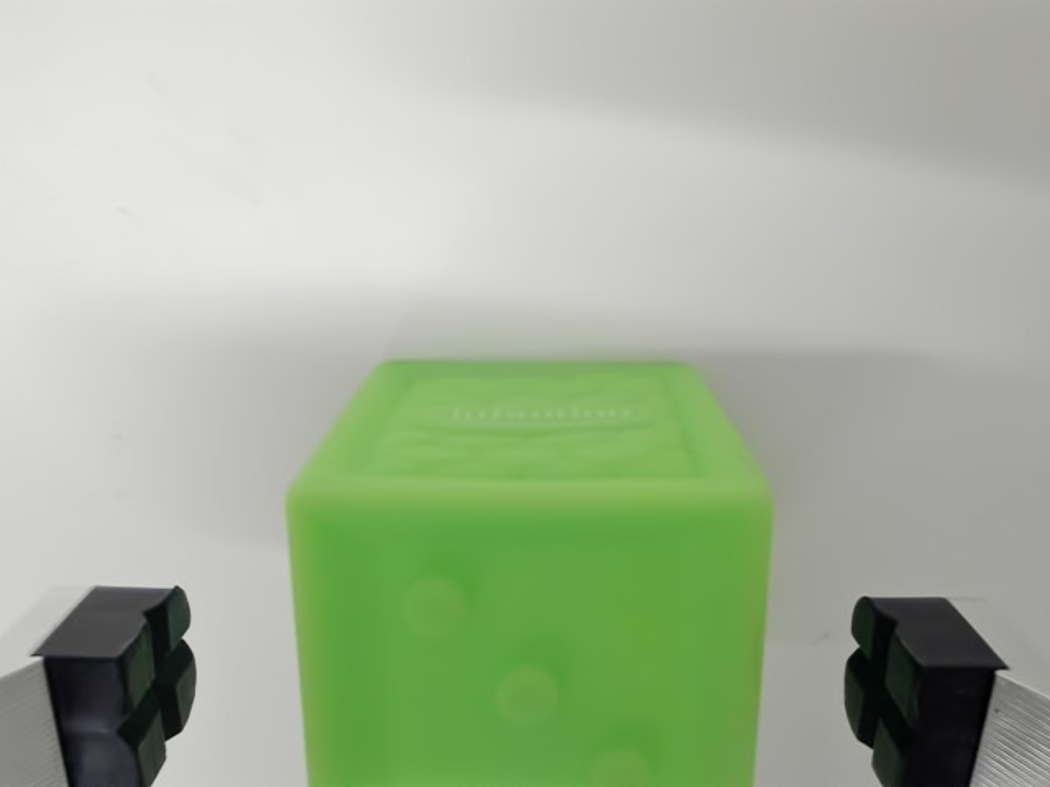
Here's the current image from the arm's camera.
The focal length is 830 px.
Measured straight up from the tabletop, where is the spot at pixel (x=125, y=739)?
It's 0.061m up.
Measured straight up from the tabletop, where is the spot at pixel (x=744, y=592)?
Its height is 0.052m.
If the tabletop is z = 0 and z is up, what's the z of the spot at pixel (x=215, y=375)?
Its height is 0.000m.
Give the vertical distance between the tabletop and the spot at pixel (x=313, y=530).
Its height is 0.051m.
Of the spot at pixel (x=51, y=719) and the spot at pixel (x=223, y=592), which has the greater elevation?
The spot at pixel (x=51, y=719) is higher.
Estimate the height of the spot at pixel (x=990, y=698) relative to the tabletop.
It's 0.059m up.
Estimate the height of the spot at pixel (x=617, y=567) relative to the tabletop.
It's 0.052m up.
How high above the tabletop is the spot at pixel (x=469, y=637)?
Its height is 0.051m.
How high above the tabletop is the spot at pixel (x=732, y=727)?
Its height is 0.052m.
